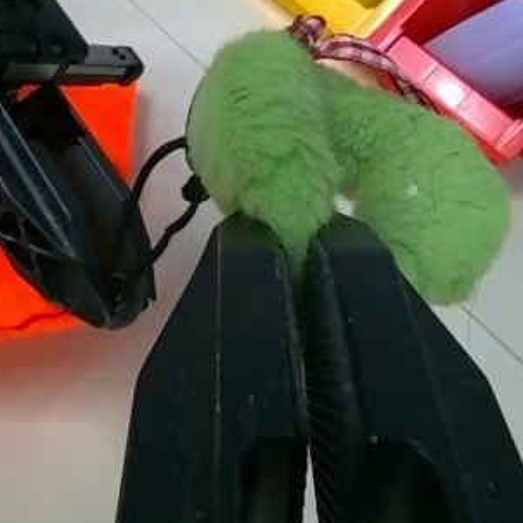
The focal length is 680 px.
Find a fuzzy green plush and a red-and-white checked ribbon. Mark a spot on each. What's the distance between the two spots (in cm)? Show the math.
Fuzzy green plush: pixel (286, 134), depth: about 9.6 cm
Red-and-white checked ribbon: pixel (310, 30), depth: about 43.7 cm
Offset across the image: about 10.1 cm
Depth offset = 43.7 - 9.6 = 34.1 cm
Distance = sqrt(offset across the image^2 + depth offset^2) = sqrt(10.1^2 + 34.1^2) = 35.6 cm
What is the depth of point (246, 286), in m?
0.07
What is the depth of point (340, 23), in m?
0.46
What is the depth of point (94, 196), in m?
0.20
